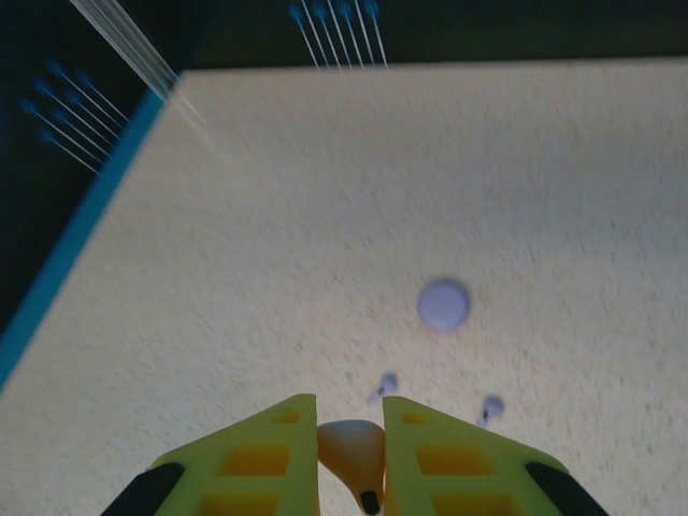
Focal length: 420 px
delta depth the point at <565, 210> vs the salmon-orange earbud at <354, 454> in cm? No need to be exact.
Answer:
34
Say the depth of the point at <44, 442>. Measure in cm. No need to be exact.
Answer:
50
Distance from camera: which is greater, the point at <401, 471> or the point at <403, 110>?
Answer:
point at <403, 110>
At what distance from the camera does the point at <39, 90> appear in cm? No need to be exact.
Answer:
60
